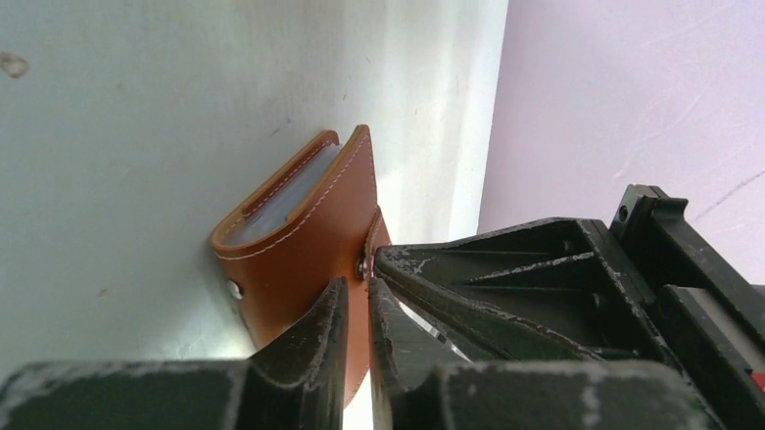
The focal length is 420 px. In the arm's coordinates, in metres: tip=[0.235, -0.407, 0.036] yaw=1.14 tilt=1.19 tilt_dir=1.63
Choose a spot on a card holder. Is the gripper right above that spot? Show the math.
Card holder: pixel (300, 237)
Where the gripper would land: (357, 286)
Error right in the image ≈ -0.022 m
Error up in the image ≈ 0.026 m
Image right, in the arm's axes = (cos(yaw), sin(yaw)) = (cos(1.14), sin(1.14)) = (0.418, 0.909)
Image up, in the arm's axes = (-sin(yaw), cos(yaw)) = (-0.909, 0.418)
Move = error right × image right + error up × image up = -0.022 × (0.418, 0.909) + 0.026 × (-0.909, 0.418) = (-0.033, -0.009) m
Target = tip + move = (0.235, -0.407) + (-0.033, -0.009) = (0.202, -0.416) m
Distance to move = √((-0.033)² + (-0.009)²) = 0.034 m
Lined up (within 0.02 m)? 0.034 ≥ 0.02, so no
